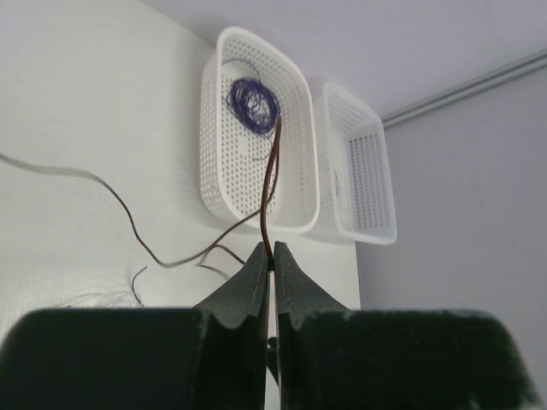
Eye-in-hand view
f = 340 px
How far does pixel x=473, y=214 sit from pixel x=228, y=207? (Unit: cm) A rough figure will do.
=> Approximately 58 centimetres.
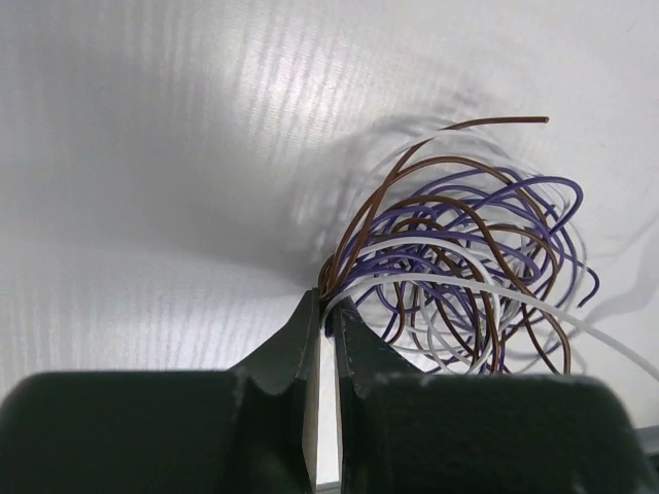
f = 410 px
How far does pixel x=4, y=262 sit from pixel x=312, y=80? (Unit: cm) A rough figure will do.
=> Approximately 10 centimetres.
